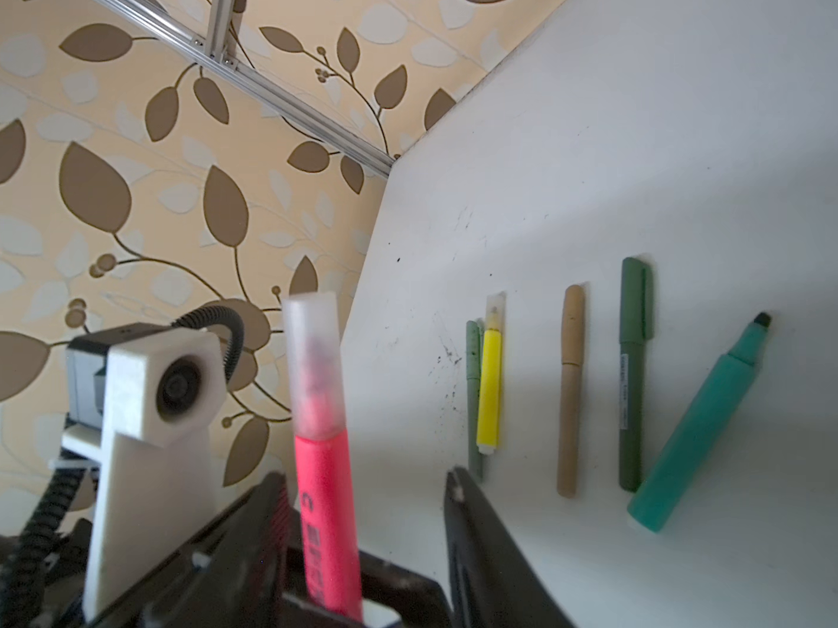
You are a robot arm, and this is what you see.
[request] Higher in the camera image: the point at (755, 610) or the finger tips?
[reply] the finger tips
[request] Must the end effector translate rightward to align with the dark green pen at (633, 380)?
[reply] yes
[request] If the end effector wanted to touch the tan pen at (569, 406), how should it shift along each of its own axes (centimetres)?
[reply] right by 14.4 cm, then down by 11.8 cm, then forward by 14.8 cm
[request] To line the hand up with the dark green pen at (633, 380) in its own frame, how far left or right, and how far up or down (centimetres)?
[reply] right by 16.7 cm, then down by 8.0 cm
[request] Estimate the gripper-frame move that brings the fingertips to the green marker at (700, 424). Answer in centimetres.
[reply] right by 17.5 cm, then down by 7.2 cm, then forward by 9.0 cm
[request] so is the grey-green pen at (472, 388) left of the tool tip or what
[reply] no
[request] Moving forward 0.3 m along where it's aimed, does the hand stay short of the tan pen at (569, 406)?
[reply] no
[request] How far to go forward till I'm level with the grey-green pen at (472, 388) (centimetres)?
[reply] 21.7 cm
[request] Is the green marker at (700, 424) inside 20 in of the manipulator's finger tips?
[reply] yes
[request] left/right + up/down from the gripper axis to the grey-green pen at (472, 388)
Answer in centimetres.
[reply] right by 9.9 cm, then down by 16.5 cm
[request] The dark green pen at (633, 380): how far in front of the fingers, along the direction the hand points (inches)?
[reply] 5.1 in
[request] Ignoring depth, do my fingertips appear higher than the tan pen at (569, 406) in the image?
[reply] no
